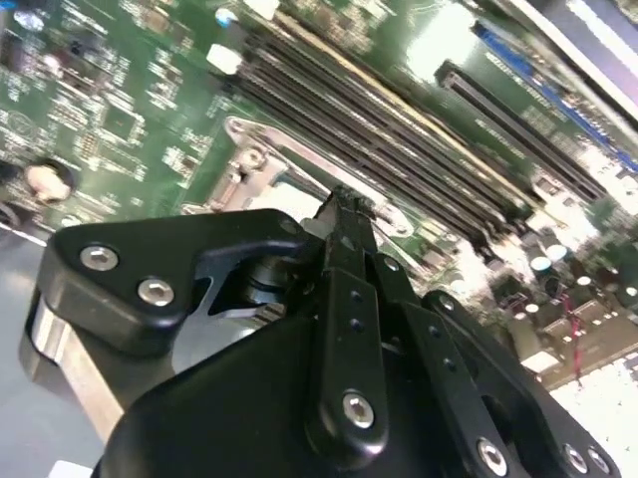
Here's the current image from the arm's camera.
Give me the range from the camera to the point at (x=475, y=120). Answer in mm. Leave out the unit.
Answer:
163
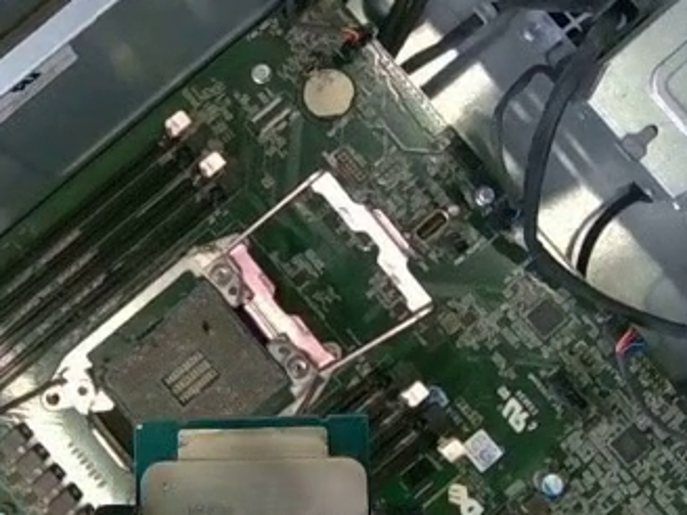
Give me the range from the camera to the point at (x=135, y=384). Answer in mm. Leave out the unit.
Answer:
316
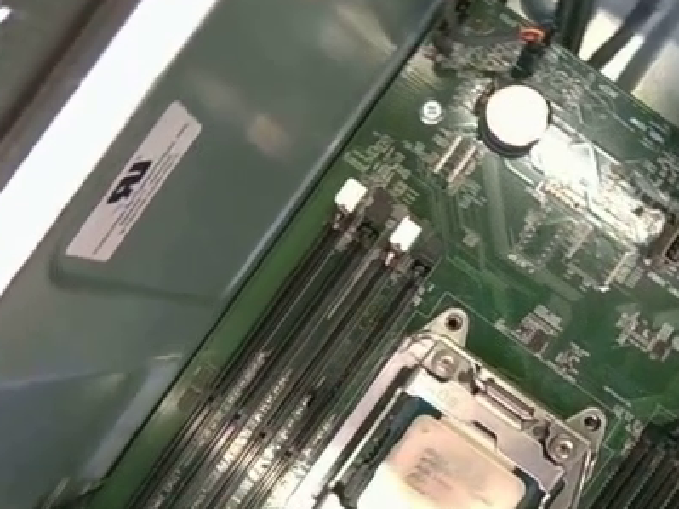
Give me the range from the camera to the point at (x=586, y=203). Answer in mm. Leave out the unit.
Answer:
220
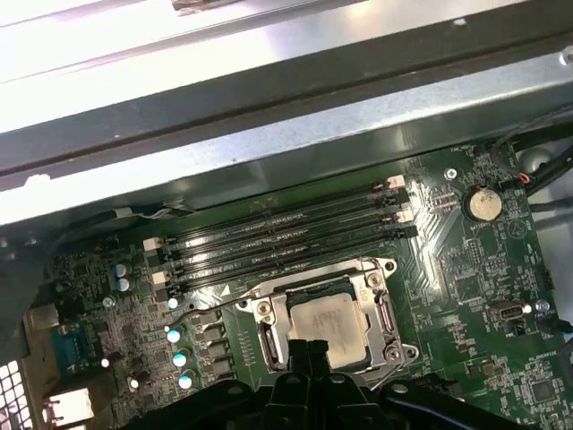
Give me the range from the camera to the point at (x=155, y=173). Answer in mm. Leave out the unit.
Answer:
74
